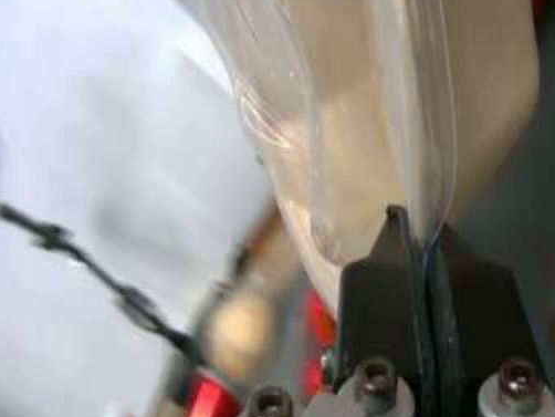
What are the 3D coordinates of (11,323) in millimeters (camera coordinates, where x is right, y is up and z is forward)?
(-529, -176, 1186)

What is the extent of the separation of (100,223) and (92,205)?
0.030m

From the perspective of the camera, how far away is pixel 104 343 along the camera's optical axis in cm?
115.4

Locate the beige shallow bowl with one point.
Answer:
(359, 49)

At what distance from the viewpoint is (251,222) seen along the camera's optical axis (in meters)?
0.890

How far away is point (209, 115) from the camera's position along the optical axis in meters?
0.836

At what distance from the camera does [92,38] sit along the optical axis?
0.868m

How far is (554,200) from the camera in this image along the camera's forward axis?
0.336 metres

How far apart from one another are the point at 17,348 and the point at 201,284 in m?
0.453

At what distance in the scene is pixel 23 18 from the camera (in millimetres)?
878

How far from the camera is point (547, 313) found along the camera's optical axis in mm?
291

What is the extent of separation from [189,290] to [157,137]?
24.1 centimetres

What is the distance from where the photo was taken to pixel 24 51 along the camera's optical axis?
2.965 ft

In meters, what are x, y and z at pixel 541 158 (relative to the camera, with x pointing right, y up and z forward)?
(0.196, 0.028, 0.370)

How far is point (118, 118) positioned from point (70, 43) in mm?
107

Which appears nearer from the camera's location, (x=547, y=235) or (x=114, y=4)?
(x=547, y=235)

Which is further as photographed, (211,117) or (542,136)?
(211,117)

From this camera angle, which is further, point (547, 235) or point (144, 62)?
point (144, 62)
